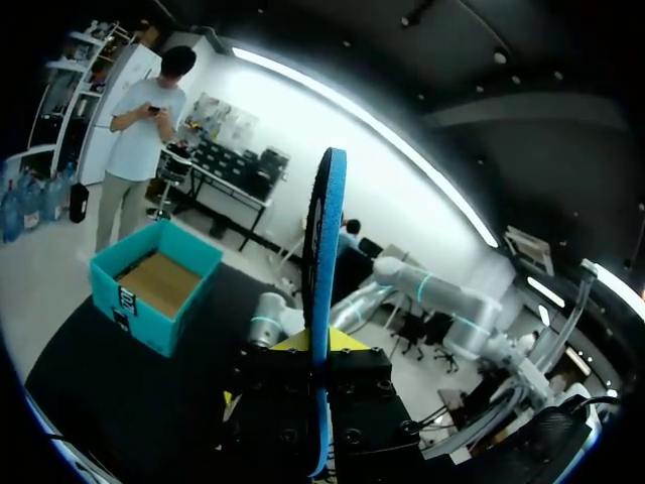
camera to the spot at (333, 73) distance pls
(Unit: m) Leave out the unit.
2.23
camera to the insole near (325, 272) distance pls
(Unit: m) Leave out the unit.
0.08
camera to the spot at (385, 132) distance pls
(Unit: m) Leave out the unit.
2.56
